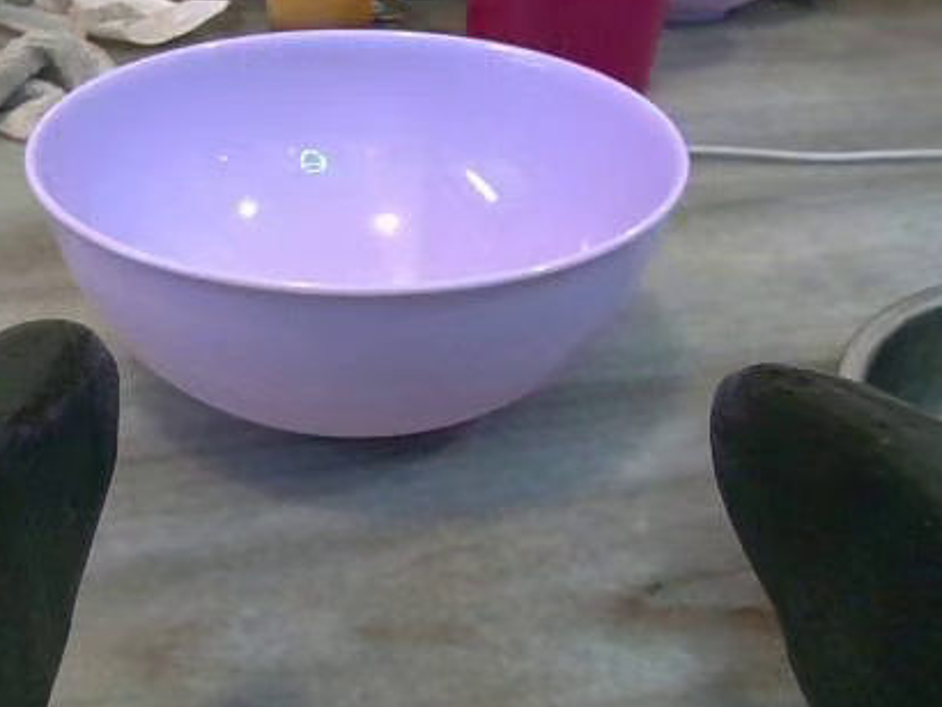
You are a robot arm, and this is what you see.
Question: What does the lilac bowl measure across? Measure in centimeters. Leave out the unit.
Answer: 10.5

